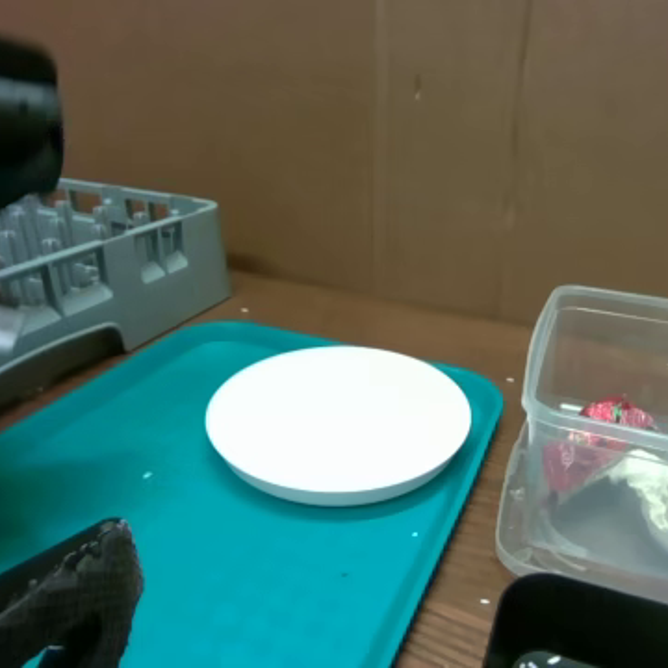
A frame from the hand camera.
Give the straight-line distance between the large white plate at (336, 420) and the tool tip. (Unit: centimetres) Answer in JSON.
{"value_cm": 36}
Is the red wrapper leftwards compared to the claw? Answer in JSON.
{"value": false}
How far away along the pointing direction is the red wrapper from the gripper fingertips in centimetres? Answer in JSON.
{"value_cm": 18}
